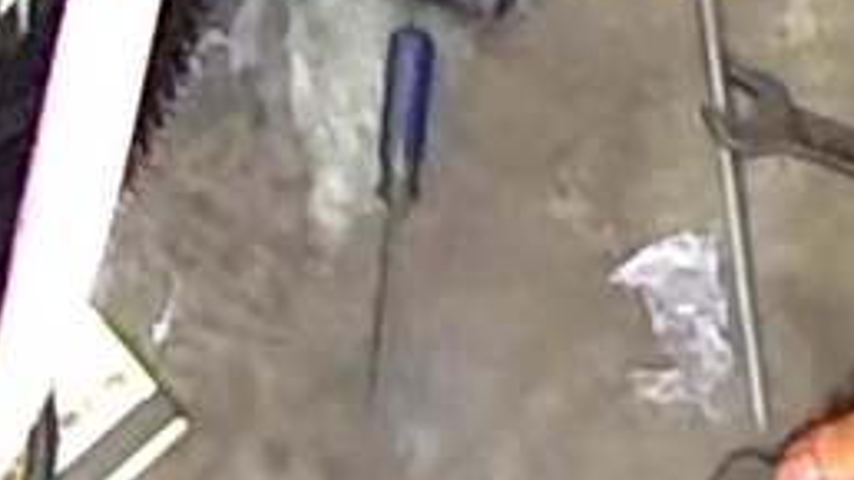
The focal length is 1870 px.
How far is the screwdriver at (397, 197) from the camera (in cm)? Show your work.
Edge pixels: (412, 24), (376, 390)
Actual span across the line of sight: about 12.2 cm
Span in pixels = sqrt((412 - 376)^2 + (390 - 24)^2) = 368 px
Distance from the camera = focal length * actual span / span in pixels = 1870 * 12.2 / 368 = 62.0 cm
